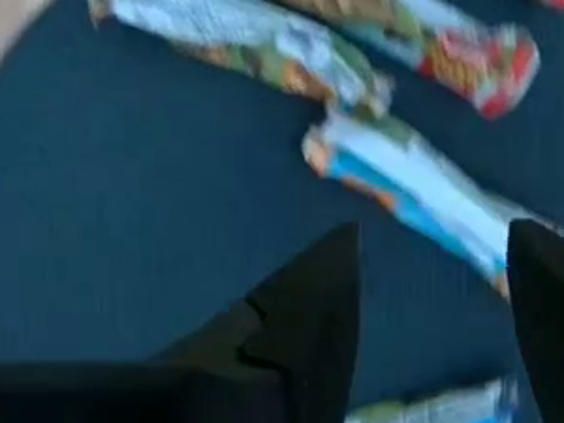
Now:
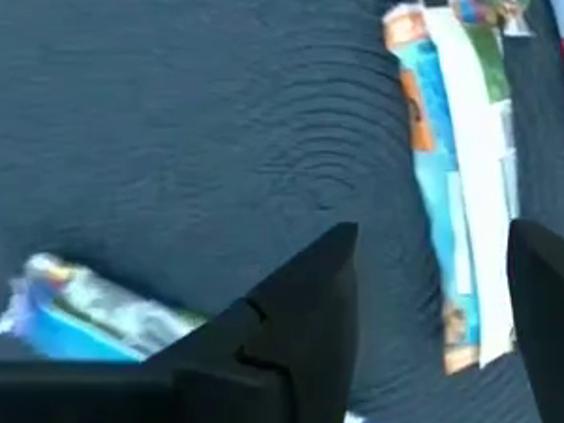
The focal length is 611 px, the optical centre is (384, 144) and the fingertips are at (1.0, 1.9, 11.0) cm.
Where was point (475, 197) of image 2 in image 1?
[447, 207]
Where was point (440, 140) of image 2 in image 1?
[398, 195]
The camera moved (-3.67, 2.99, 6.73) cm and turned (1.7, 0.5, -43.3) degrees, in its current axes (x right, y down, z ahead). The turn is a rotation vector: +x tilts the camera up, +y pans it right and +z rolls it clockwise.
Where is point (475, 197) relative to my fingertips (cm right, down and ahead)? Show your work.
Same point in image 1: (447, 207)
Lens distortion: small
Without the rotation = (447, 207) rotated by (-1.7, -0.5, 43.3) degrees = (375, 248)
Shift in x = 375 - 475 = -100 px
Pixels from centre = 375 - 384 = -9 px
Depth = (focal length * move right - pixels from centre * move ahead) / shift = (611 * (-3.67) - (-9) * 6.73) / (-100) = (-2242.37 - (-60.57)) / (-100) = -2181.8 / (-100) = 21.8 cm
Right of the camera = (x - centre x) * depth / focal length = (475 - 384) * 21.8 / 611 = 3.2 cm
Down from the camera = (y - centre y) * depth / focal length = (197 - 144) * 21.8 / 611 = 1.9 cm
Offset = (right, down, depth) - fingertips = (3.2, 1.9, 21.8) - (1.0, 1.9, 11.0) = (2.2, 0.0, 10.8) cm
Between the fingers? no
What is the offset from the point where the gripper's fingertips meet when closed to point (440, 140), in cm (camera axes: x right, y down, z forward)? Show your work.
Same point in image 1: (398, 195)
Lens distortion: small
Without the rotation = (398, 195) rotated by (-1.7, -0.5, 43.3) degrees = (348, 205)
Shift in x = 348 - 440 = -92 px
Pixels from centre = 348 - 384 = -36 px
Depth = (focal length * move right - pixels from centre * move ahead) / shift = (611 * (-3.67) - (-36) * 6.73) / (-92) = (-2242.37 - (-242.28)) / (-92) = -2000.09 / (-92) = 21.7 cm
Right of the camera = (x - centre x) * depth / focal length = (440 - 384) * 21.7 / 611 = 2.0 cm
Down from the camera = (y - centre y) * depth / focal length = (140 - 144) * 21.7 / 611 = -0.1 cm
Offset = (right, down, depth) - fingertips = (2.0, -0.1, 21.7) - (1.0, 1.9, 11.0) = (1.0, -2.0, 10.7) cm
Between the fingers? no
